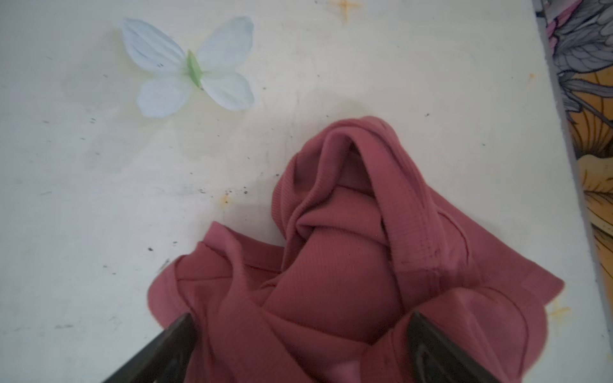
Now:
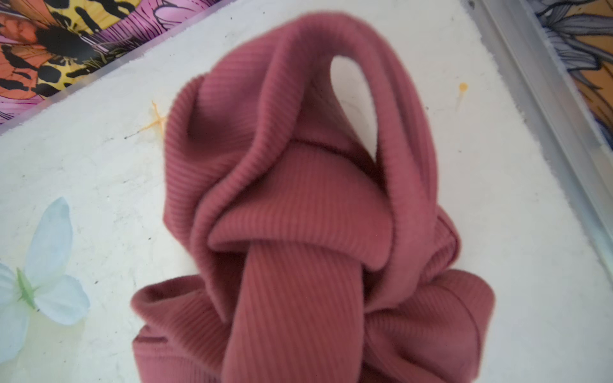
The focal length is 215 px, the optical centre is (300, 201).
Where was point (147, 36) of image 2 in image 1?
out of view
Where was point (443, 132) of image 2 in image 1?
[517, 94]
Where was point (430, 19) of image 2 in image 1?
[523, 33]
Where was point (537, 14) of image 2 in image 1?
[553, 73]
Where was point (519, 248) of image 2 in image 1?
[540, 168]
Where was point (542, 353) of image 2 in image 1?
[540, 225]
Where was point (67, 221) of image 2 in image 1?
[249, 35]
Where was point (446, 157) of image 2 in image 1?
[516, 107]
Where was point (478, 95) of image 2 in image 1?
[538, 83]
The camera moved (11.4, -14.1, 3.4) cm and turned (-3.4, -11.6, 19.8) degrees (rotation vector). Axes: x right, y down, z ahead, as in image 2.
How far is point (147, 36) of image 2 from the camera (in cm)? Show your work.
Match in image 1: out of view, so can't triangulate
Depth by eye ≈ 17.5 cm
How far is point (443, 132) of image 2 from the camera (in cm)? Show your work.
Match in image 1: (517, 94)
Lens distortion: small
With the camera's turn undone = (517, 94) rotated by (3.4, 11.6, -19.8) degrees = (569, -52)
Parallax in y = -52 − 132 = -184 px
Pixels from centre = -52 − 201 = -253 px
Depth = (focal length × move down − pixels from centre × move ahead) ÷ parallax = (215 × (-14.1) − (-253) × 3.4) ÷ (-184) = (-3031.5 − (-860.2)) ÷ (-184) = -2171.3 ÷ (-184) = 11.8 cm
